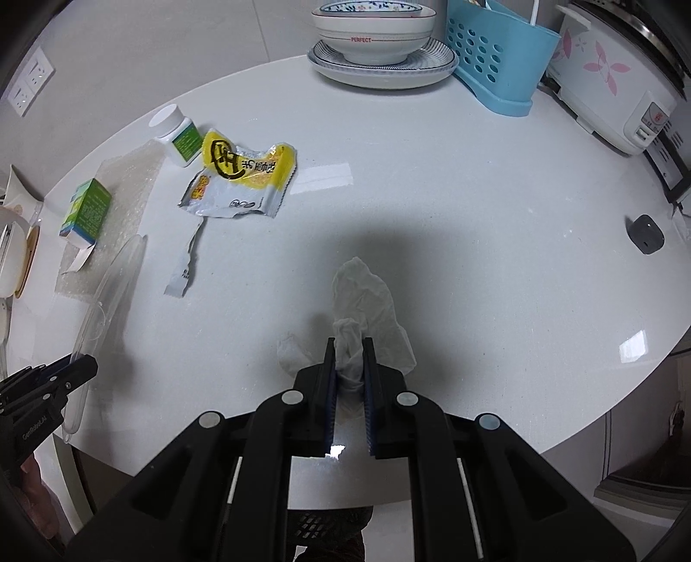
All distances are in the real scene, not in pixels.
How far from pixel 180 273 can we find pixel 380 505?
22.1 cm

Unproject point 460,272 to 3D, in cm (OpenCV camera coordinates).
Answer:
(7.7, -0.7, 17.7)

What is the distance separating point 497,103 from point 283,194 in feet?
0.871

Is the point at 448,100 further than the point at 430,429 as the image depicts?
Yes

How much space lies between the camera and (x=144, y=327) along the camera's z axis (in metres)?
0.177

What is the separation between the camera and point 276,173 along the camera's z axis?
19.8 centimetres

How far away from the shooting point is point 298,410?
2.89 inches

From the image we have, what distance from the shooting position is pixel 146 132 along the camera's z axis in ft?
0.910

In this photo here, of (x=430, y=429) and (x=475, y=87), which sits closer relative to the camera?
(x=430, y=429)

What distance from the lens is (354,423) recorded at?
0.150m

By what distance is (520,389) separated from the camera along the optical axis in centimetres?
14.7

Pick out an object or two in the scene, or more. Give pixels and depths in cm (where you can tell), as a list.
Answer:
- crumpled white tissue (367,298): 13.2 cm
- white rice cooker (613,81)
- black mesh bin (319,525)
- blue utensil basket (497,56)

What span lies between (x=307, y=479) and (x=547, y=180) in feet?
1.088

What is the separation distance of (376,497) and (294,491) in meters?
0.054

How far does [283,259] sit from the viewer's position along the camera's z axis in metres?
0.188

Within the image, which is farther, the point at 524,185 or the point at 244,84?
the point at 244,84

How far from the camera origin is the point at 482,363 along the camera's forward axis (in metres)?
0.156

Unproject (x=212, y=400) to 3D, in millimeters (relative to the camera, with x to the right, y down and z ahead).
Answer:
(-99, 84, 157)
